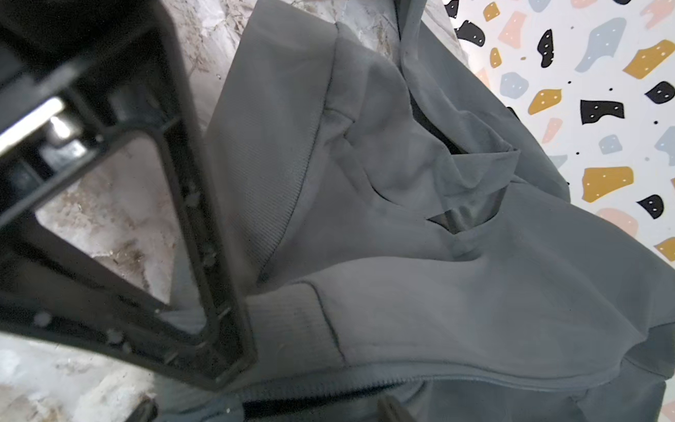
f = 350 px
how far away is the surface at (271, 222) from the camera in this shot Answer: 16.2 centimeters
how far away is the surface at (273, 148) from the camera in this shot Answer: 17.1 centimeters
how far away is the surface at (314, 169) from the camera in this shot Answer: 18.2 centimeters
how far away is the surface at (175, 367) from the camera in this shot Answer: 7.8 centimeters
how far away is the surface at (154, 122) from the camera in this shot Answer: 5.6 centimeters
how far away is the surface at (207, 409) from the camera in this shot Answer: 8.6 centimeters
